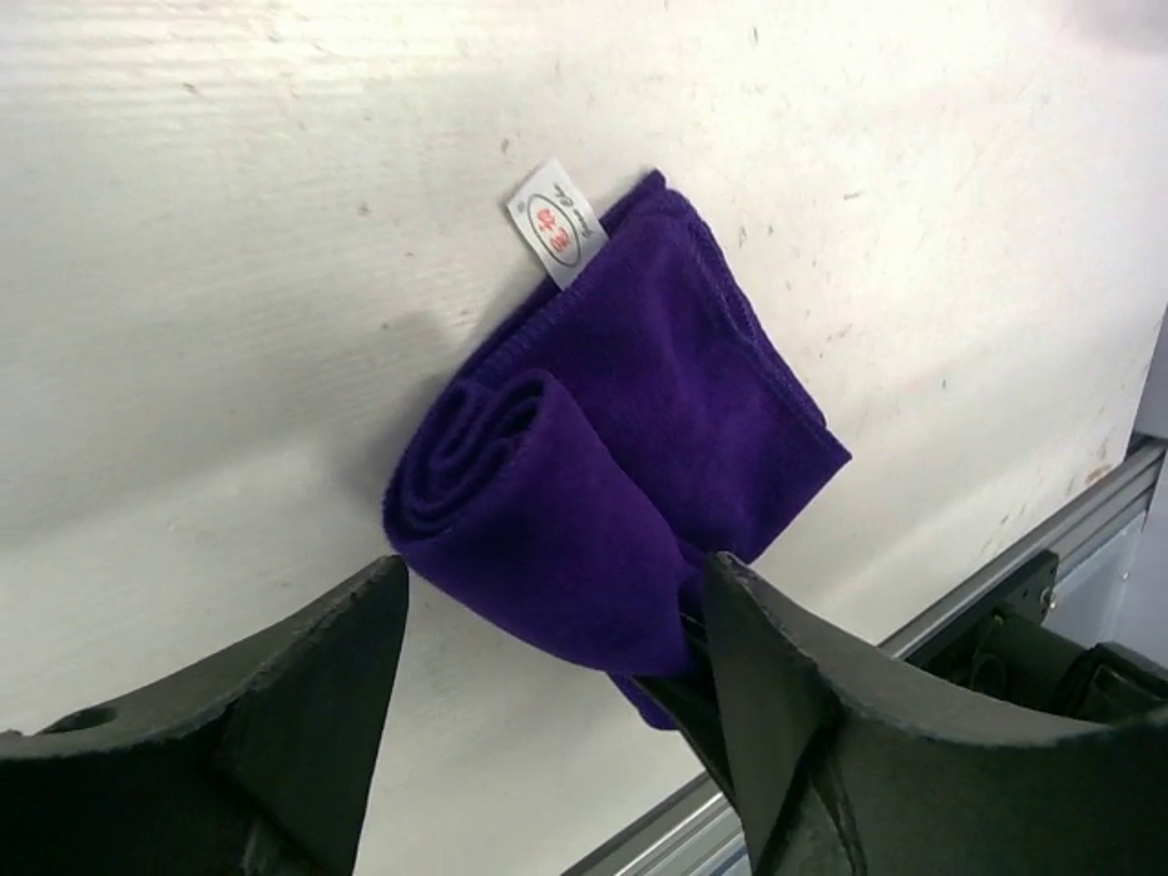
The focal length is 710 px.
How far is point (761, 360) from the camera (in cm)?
25.6
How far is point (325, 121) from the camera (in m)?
0.170
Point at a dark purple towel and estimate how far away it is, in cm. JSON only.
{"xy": [626, 433], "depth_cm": 23.3}
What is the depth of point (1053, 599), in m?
0.575
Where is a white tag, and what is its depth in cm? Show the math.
Location: (550, 210)
Edges: (527, 180), (586, 263)
Size in the image = √((586 − 527)² + (263 − 180)²) = 102 px
Physical size ≈ 3.1 cm
Distance = focal length × physical size ÷ size in the image = 710 × 3.1 ÷ 102 = 21.6 cm
